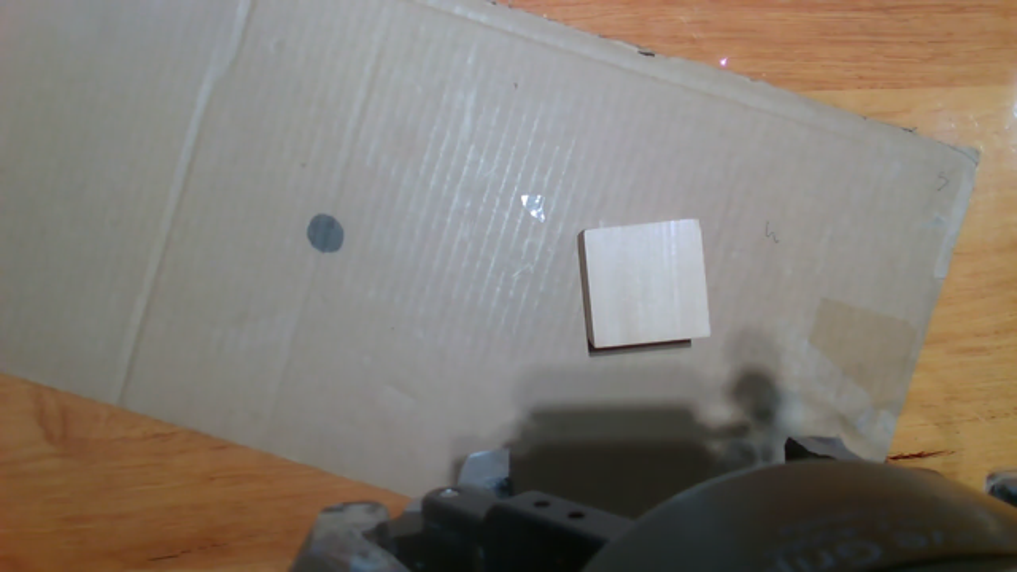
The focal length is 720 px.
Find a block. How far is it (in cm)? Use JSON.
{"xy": [641, 259], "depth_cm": 36.0}
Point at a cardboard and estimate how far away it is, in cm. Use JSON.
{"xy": [467, 127], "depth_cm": 41.8}
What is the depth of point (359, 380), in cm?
42.1
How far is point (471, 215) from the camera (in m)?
0.419
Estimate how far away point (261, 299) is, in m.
0.420
